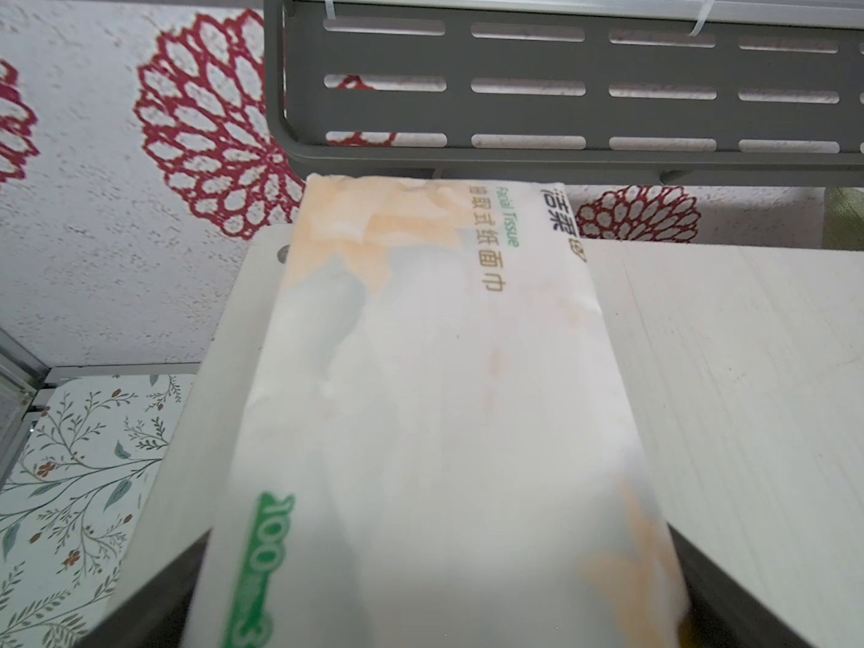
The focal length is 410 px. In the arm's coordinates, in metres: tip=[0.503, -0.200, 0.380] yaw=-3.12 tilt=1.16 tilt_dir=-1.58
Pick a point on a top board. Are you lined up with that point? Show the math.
Top board: pixel (844, 419)
Where the gripper would land if lowered vertically: (444, 560)
Error right in the image ≈ 0.144 m
Error up in the image ≈ 0.043 m
Image right, in the arm's axes = (cos(yaw), sin(yaw)) = (cos(-3.12), sin(-3.12)) = (-1.000, -0.022)
Image up, in the arm's axes = (-sin(yaw), cos(yaw)) = (0.022, -1.000)
Move = error right · image right + error up · image up = 0.144 · (-1.000, -0.022) + 0.043 · (0.022, -1.000) = (-0.143, -0.046) m
Target = tip + move = (0.503, -0.200) + (-0.143, -0.046) = (0.360, -0.246) m
Length of the move = √((-0.143)² + (-0.046)²) = 0.150 m
Lined up (within 0.02 m)? 0.150 ≥ 0.02, so no
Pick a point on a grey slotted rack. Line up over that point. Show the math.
Grey slotted rack: pixel (623, 115)
Where the gripper would land if lowered vertically: (444, 560)
Error right in the image ≈ 0.106 m
Error up in the image ≈ 0.221 m
Image right, in the arm's axes = (cos(yaw), sin(yaw)) = (cos(-3.12), sin(-3.12)) = (-1.000, -0.022)
Image up, in the arm's axes = (-sin(yaw), cos(yaw)) = (0.022, -1.000)
Move = error right · image right + error up · image up = 0.106 · (-1.000, -0.022) + 0.221 · (0.022, -1.000) = (-0.101, -0.223) m
Target = tip + move = (0.503, -0.200) + (-0.101, -0.223) = (0.402, -0.423) m
Length of the move = √((-0.101)² + (-0.223)²) = 0.245 m
Lined up before the move (within 0.02 m)? 0.245 ≥ 0.02, so no
